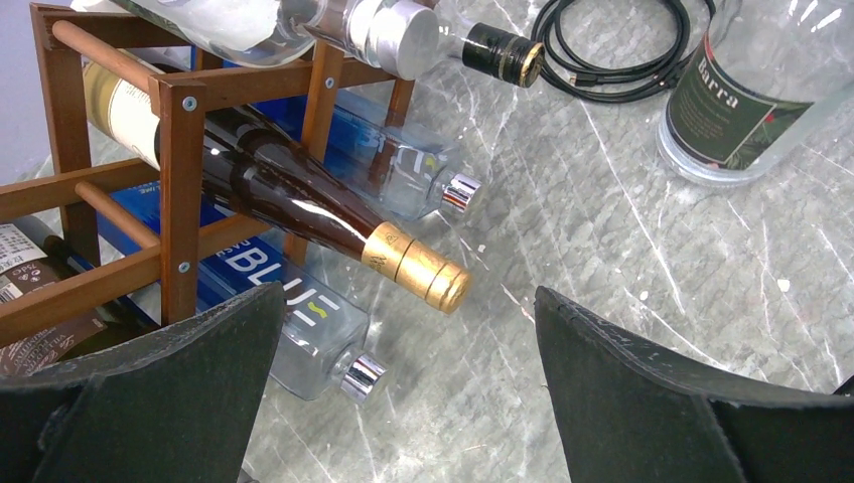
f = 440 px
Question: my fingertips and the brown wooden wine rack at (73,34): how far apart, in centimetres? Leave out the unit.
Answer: 25.6

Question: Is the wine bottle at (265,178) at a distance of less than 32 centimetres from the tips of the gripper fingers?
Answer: Yes.

